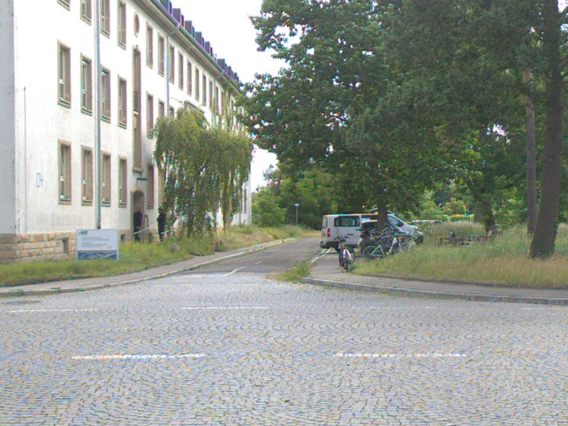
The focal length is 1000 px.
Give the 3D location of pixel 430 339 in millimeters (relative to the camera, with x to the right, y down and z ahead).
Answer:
(1847, 1525, 12607)

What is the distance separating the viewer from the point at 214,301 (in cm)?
1912

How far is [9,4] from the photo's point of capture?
33.4 m

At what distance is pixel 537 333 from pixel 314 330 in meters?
3.00

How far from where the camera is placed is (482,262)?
87.1 feet

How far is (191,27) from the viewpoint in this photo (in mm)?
70127

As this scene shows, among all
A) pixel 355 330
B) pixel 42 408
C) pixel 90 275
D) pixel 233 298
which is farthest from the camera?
pixel 90 275

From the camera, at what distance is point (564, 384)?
9.20m

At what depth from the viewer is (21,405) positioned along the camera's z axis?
8.70m

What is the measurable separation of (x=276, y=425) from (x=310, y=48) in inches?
1525

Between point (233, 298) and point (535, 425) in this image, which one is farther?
point (233, 298)

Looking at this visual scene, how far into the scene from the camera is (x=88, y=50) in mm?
41743

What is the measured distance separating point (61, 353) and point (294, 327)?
135 inches

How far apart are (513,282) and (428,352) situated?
36.5 feet

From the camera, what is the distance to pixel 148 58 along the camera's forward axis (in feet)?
177

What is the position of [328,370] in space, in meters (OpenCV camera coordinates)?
(0.45, 1.51, 10.08)

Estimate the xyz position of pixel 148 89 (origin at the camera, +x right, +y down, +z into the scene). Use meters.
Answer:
(-6.88, -6.04, 53.05)

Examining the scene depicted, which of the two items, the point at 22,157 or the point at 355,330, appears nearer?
the point at 355,330

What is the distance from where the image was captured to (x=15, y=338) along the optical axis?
44.5 ft

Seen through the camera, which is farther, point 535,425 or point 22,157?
point 22,157

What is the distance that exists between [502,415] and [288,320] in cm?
764

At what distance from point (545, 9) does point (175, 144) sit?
89.6 feet

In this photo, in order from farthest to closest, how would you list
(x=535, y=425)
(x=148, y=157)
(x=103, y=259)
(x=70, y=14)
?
(x=148, y=157), (x=70, y=14), (x=103, y=259), (x=535, y=425)
